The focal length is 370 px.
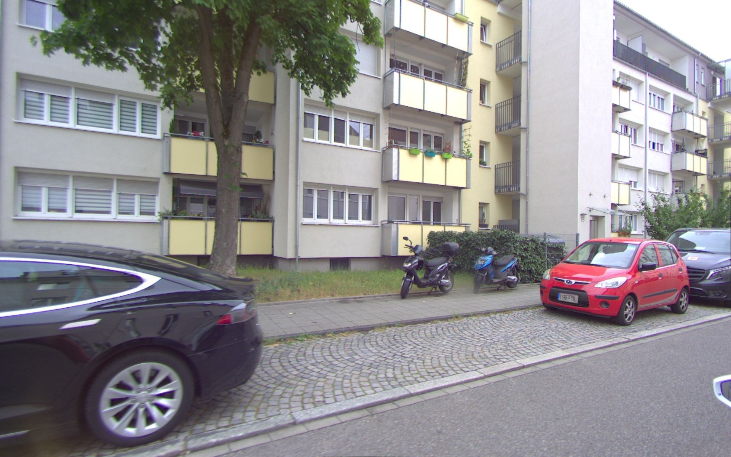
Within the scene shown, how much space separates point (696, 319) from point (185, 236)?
1386 cm

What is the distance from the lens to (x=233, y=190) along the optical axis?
28.6 ft

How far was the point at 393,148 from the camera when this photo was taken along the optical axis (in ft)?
45.9

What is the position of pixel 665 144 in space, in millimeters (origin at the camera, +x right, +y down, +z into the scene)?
(21253, -5970, 26822)

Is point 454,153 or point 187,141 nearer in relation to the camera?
point 187,141

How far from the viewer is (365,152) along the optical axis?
14.2 meters

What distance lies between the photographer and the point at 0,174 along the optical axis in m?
11.0

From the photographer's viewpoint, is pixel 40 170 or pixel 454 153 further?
pixel 454 153

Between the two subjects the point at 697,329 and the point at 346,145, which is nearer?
the point at 697,329

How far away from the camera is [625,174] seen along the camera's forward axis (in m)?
24.5

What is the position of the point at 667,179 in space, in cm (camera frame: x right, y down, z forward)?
(2269, -380, 2842)

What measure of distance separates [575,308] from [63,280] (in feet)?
26.5

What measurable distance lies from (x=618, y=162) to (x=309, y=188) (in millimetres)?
21158

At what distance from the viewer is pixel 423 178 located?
14.7 m

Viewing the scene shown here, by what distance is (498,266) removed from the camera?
32.3ft

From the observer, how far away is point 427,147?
14.5 metres

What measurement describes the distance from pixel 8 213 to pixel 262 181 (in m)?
7.60

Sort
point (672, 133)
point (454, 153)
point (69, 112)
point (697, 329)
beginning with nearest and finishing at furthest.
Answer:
point (697, 329), point (69, 112), point (454, 153), point (672, 133)

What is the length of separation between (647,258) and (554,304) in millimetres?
2535

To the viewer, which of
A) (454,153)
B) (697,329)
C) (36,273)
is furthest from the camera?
(454,153)

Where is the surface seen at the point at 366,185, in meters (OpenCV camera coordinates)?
(-0.06, -1.73, 14.62)

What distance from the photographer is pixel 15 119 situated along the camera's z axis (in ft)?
36.5

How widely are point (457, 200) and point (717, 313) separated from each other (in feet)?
32.2
